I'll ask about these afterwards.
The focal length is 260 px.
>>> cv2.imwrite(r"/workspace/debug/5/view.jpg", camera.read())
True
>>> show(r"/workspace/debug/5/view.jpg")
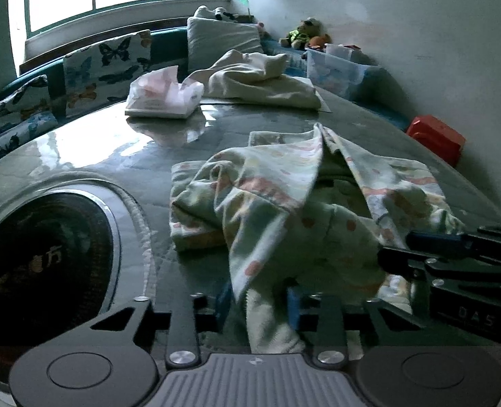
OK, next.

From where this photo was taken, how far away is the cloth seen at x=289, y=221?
Looks like 6.3 in.
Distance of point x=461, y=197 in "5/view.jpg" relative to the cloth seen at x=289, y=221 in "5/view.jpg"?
~12.5 in
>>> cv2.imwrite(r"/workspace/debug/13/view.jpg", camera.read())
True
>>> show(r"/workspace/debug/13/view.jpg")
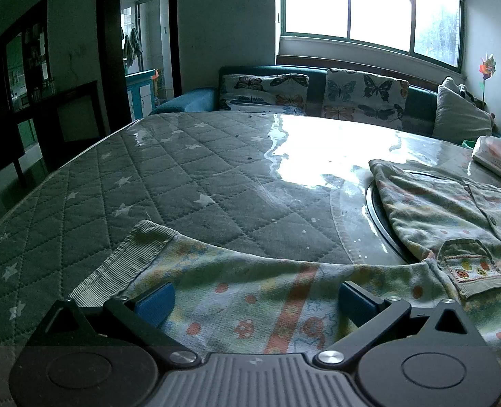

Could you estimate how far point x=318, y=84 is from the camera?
Somewhere near 64.1 in.
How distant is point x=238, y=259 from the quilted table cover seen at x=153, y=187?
About 6.3 in apart.
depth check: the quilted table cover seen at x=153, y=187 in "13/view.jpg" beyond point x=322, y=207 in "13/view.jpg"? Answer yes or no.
yes
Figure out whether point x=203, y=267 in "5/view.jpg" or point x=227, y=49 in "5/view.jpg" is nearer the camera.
Point x=203, y=267 in "5/view.jpg" is closer to the camera.
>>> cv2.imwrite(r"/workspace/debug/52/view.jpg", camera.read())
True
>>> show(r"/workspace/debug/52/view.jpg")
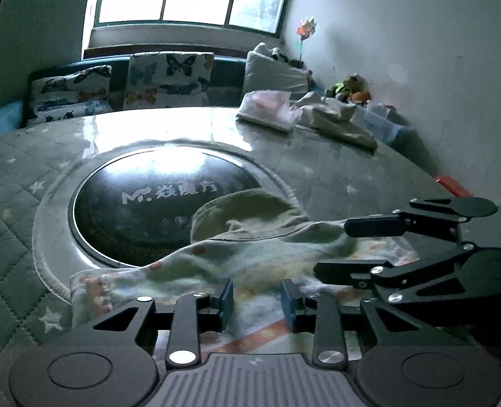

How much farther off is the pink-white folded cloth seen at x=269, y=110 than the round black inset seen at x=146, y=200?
The pink-white folded cloth seen at x=269, y=110 sits 9.7 in further back.
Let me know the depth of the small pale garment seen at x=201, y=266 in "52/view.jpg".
Maybe 6.9 in.
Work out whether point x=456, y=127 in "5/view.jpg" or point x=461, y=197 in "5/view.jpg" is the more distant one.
Point x=456, y=127 in "5/view.jpg" is the farther one.
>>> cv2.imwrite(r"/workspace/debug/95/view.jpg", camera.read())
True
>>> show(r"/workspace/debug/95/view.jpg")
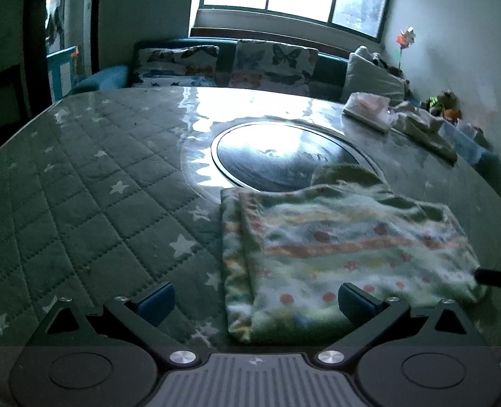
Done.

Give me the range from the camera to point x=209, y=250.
Looks like 8.6 in.
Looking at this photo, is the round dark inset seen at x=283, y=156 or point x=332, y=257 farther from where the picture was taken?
The farther one is the round dark inset seen at x=283, y=156.
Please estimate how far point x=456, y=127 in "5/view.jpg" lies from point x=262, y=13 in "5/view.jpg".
Approximately 73.8 in.
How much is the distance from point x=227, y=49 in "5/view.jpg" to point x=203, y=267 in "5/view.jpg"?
I get 73.4 in.
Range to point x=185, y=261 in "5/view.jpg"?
It's about 7.7 in away.
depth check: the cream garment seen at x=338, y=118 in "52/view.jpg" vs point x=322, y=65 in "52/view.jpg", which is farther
Farther: point x=322, y=65 in "52/view.jpg"
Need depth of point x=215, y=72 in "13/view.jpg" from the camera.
The camera is 72.2 in from point x=215, y=72 in "13/view.jpg".
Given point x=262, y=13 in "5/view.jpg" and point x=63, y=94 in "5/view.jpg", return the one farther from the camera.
Point x=262, y=13 in "5/view.jpg" lies farther out.
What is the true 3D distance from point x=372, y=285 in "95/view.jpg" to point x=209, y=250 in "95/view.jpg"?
5.6 in or so.
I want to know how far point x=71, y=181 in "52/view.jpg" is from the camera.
About 10.5 in.
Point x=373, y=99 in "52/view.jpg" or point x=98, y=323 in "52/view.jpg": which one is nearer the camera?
Point x=98, y=323 in "52/view.jpg" is nearer.
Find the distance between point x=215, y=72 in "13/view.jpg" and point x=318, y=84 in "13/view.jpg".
They're about 31.8 in apart.
